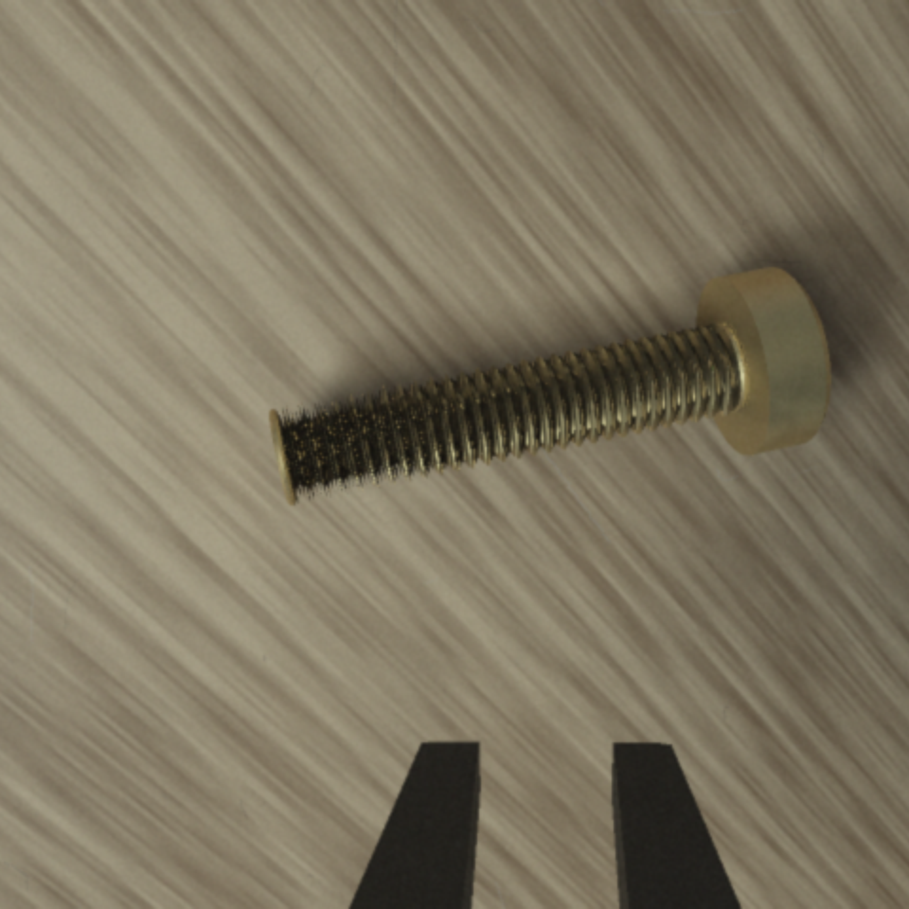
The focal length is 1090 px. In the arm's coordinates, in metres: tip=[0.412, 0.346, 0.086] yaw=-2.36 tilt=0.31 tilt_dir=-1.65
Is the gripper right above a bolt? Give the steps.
Bolt: pixel (589, 394)
Spot straight below the gripper: (397, 452)
Gap right in the picture ≈ 0.035 m
Gap up in the picture ≈ 0.016 m
Picture right, in the arm's axes = (cos(yaw), sin(yaw)) = (cos(-2.36), sin(-2.36)) = (-0.710, -0.704)
Picture up, in the arm's axes = (-sin(yaw), cos(yaw)) = (0.704, -0.710)
Move = gap right * picture right + gap up * picture up = 0.035 * (-0.710, -0.704) + 0.016 * (0.704, -0.710) = (-0.014, -0.036) m
Target = tip + move = (0.412, 0.346) + (-0.014, -0.036) = (0.398, 0.310) m
Distance to move = sqrt((-0.014)^2 + (-0.036)^2) = 0.039 m
Lined up (within 0.02 m)? 0.039 >= 0.02, so no
